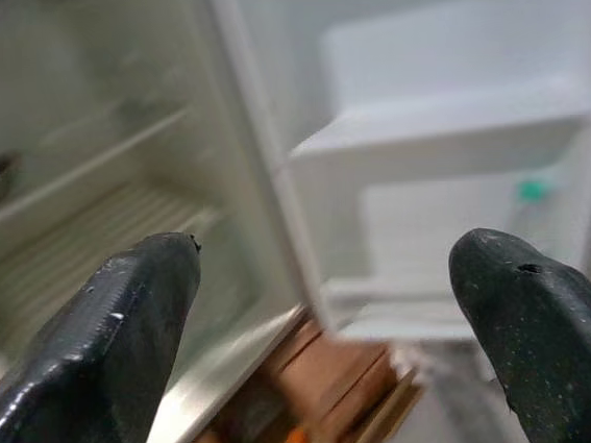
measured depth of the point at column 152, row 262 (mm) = 78
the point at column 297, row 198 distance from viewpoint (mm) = 542
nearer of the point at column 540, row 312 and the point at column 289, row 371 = point at column 540, row 312
